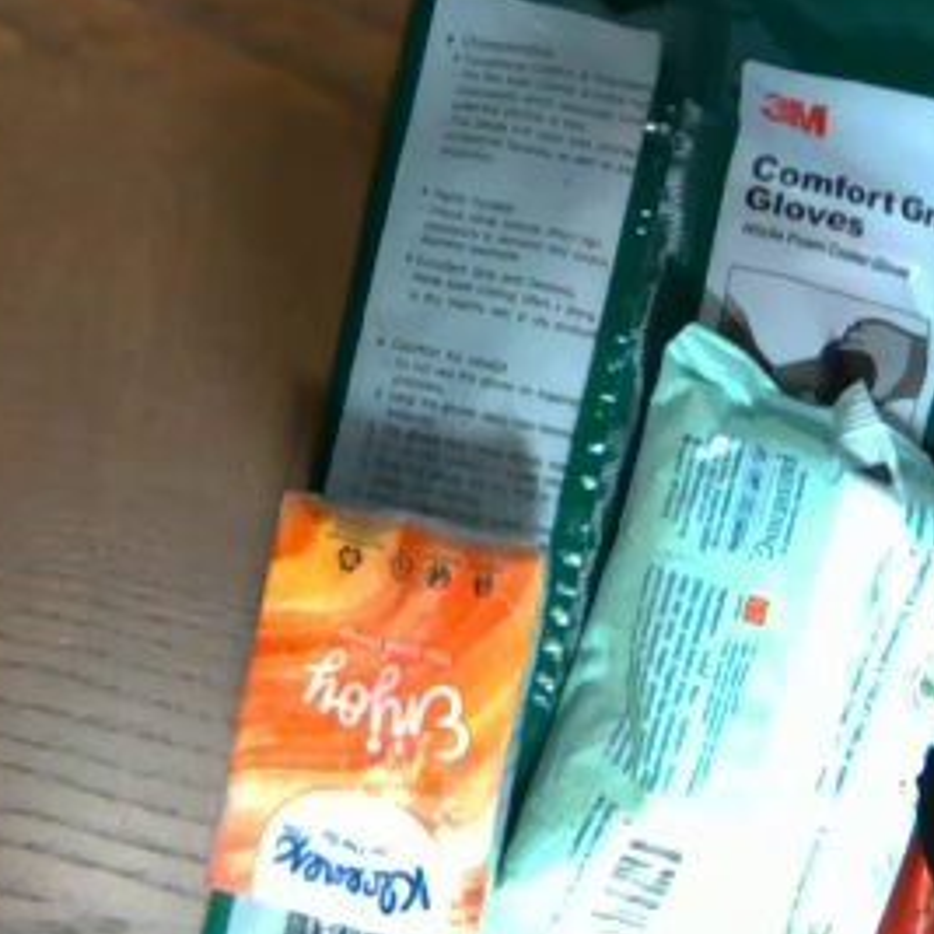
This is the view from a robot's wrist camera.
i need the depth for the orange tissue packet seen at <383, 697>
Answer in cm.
20.2 centimeters
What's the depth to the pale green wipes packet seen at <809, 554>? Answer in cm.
21.1 centimeters
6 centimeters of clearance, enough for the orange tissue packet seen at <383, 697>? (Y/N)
Y
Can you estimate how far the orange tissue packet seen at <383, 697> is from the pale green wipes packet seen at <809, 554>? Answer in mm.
83 millimeters
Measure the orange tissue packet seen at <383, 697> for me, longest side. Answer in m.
0.072 meters
